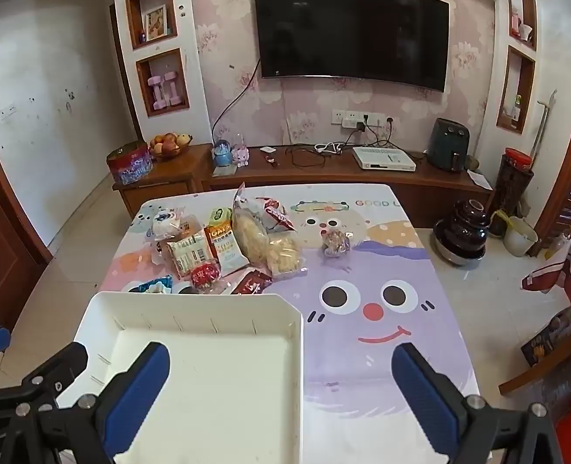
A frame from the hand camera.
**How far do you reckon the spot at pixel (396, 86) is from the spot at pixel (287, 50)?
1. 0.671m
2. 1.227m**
1. 0.671m

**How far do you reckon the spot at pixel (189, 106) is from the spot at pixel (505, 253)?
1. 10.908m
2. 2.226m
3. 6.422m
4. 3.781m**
2. 2.226m

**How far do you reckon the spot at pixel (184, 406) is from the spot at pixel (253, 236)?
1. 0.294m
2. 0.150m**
1. 0.294m

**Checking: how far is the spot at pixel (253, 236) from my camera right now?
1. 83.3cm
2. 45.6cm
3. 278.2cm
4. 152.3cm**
2. 45.6cm

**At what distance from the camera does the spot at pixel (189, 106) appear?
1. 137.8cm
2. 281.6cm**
1. 137.8cm

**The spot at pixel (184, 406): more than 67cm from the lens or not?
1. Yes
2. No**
2. No

